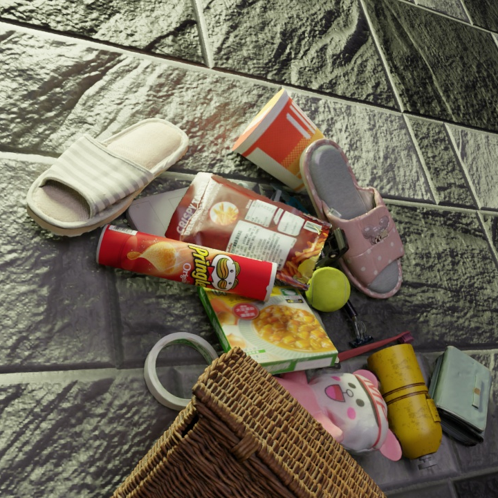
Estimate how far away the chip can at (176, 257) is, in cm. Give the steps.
Opposite edges: (98, 242), (274, 283)
Real size parallel to the image plane ≈ 22.6 cm
Apparent size = √((274 - 98)² + (283 - 242)²) = 181 px
Focal length ≈ 630 px
Depth = focal length × real size / apparent size = 630 × 22.6 / 181 = 78.7 cm
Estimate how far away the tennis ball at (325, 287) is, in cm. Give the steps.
Opposite edges: (305, 292), (350, 292)
Real size parallel to the image plane ≈ 6.6 cm
Apparent size = 350 - 305 = 45 px
Depth = focal length × real size / apparent size = 630 × 6.6 / 45 = 92.4 cm
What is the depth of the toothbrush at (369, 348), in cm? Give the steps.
Opposite edges: (337, 357), (412, 336)
Real size parallel to the image plane ≈ 11.3 cm
Apparent size = √((412 - 337)² + (357 - 336)²) = 78 px
Depth = focal length × real size / apparent size = 630 × 11.3 / 78 = 91.3 cm
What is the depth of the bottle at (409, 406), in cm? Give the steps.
Opposite edges: (387, 347), (430, 466)
Real size parallel to the image plane ≈ 17.6 cm
Apparent size = √((430 - 387)² + (466 - 347)²) = 127 px
Depth = focal length × real size / apparent size = 630 × 17.6 / 127 = 87.3 cm
